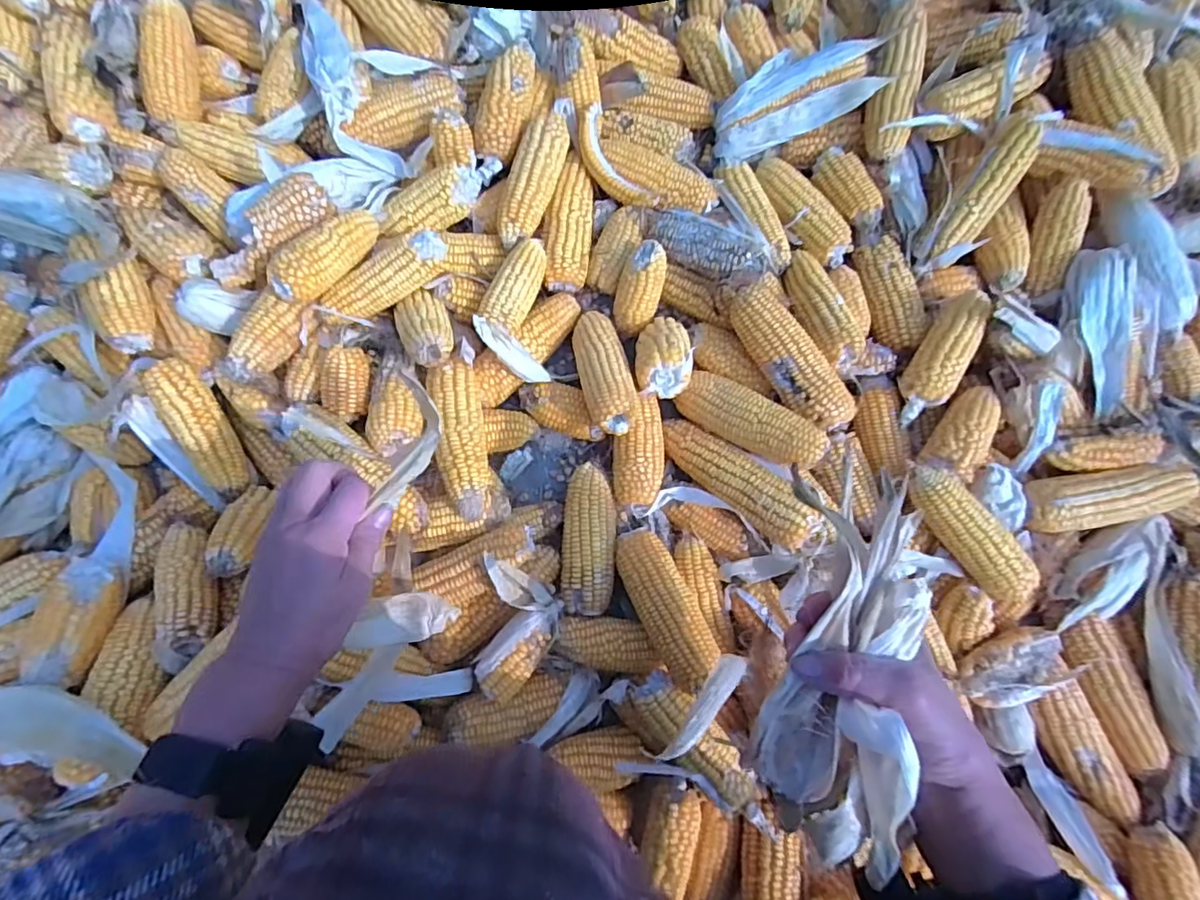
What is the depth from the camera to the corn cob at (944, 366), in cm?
55.9
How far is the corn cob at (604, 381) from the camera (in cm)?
55.5
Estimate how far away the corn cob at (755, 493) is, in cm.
53.4
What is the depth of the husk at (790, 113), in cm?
60.4
